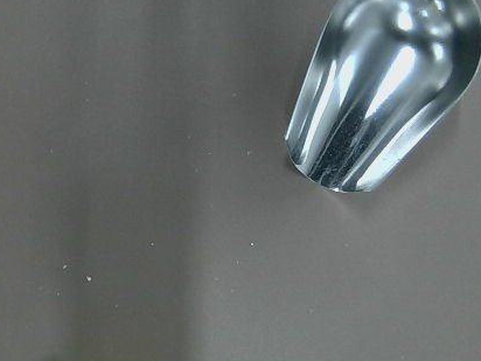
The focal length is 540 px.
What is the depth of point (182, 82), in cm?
38.4
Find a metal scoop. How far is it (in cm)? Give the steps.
Pixel: (396, 61)
Edge pixels: (329, 19), (469, 81)
Apparent size = sqrt((469 - 329)^2 + (81 - 19)^2) = 153 px
Actual size: about 9.6 cm
Depth = focal length * actual size / apparent size = 540 * 9.6 / 153 = 33.9 cm
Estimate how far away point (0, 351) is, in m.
0.39
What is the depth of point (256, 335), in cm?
38.1
